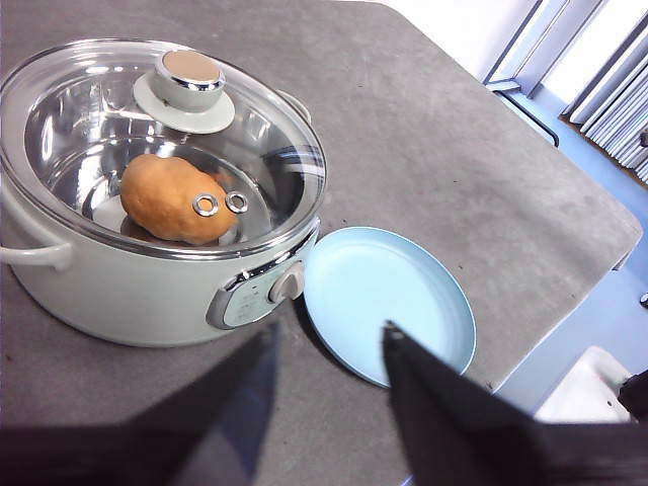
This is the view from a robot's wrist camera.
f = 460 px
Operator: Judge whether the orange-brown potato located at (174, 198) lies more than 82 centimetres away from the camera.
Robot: No
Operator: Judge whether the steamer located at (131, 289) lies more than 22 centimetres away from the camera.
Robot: Yes
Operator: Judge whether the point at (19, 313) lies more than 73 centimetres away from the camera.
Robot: No
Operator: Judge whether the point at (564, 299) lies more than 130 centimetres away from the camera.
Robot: No
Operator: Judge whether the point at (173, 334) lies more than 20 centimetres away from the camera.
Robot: Yes
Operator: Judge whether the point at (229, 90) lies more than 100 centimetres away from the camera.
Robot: No
